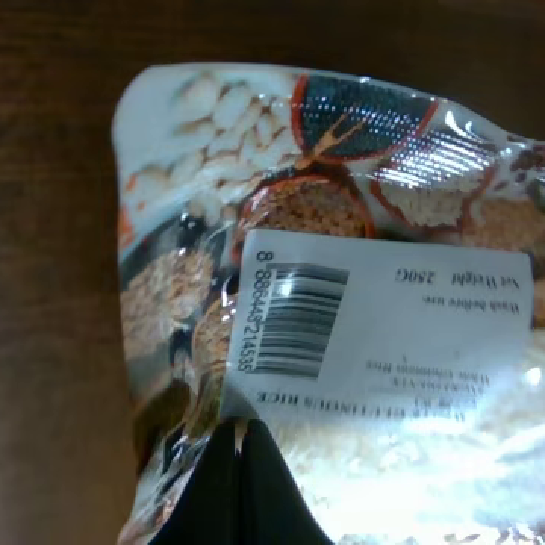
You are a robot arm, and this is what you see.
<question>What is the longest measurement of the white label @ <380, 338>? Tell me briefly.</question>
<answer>Physically, the white label @ <380, 338> is about 0.053m in length.</answer>
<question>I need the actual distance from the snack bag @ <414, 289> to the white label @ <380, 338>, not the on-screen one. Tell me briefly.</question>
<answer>The estimated distance from the white label @ <380, 338> to the snack bag @ <414, 289> is 0.010m.</answer>
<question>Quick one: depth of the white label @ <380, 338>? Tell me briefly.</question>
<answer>Seen from the camera, the white label @ <380, 338> lies at a depth of 0.087m.</answer>
